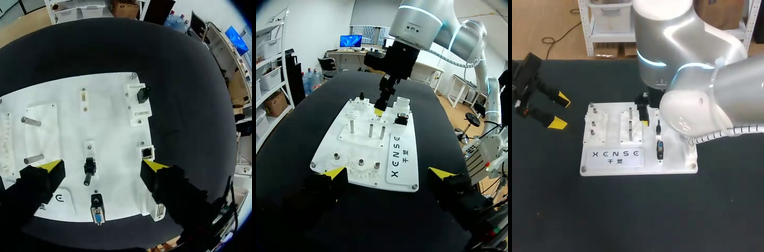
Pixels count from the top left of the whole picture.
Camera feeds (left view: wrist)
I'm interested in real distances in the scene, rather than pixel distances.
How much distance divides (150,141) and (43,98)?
0.184 metres

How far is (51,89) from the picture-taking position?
0.143 meters

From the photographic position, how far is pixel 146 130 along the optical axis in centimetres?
16.7

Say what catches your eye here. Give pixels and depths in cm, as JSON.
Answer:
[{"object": "black plug", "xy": [88, 169], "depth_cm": 11.4}, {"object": "multi-pin plug", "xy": [96, 214], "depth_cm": 9.9}]

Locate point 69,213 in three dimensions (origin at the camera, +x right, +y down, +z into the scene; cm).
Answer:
(-8.5, 14.9, 12.6)

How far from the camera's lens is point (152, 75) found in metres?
0.195

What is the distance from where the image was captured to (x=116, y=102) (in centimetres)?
16.4

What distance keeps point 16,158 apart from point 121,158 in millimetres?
182

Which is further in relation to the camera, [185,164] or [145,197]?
[185,164]

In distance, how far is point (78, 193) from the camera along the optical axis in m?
0.134

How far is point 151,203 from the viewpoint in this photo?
0.116 m

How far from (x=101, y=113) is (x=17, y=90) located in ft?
0.596

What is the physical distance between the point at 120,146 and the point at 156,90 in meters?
0.117

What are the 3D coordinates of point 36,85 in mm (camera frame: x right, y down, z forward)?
(-151, -70, 137)

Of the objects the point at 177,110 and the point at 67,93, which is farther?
the point at 177,110

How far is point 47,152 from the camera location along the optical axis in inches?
5.04

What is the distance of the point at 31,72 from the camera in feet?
0.458
